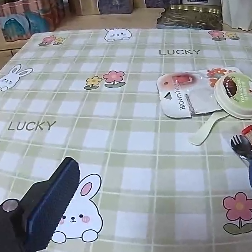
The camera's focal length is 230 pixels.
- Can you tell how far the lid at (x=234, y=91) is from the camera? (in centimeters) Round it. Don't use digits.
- Thirty-two centimetres
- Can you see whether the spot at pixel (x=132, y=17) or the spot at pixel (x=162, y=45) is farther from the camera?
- The spot at pixel (x=132, y=17)
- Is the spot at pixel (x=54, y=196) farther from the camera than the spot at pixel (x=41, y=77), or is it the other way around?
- The spot at pixel (x=41, y=77)
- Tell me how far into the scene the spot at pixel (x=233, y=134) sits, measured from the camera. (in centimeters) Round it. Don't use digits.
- Thirty-one centimetres
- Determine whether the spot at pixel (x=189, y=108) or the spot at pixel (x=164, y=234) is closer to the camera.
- The spot at pixel (x=164, y=234)
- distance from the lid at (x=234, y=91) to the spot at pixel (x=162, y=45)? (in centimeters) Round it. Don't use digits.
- Twenty-four centimetres
